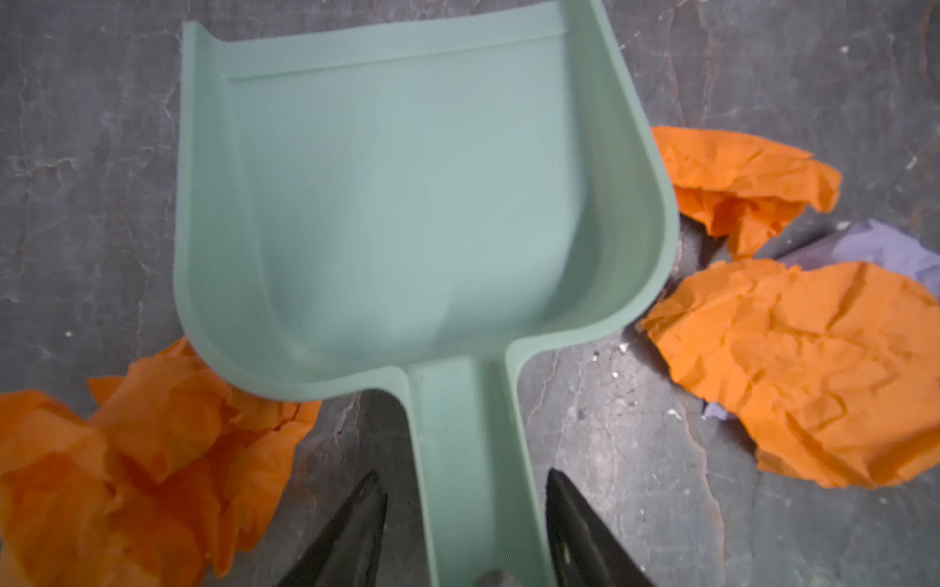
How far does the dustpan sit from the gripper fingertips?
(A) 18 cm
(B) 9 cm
(B) 9 cm
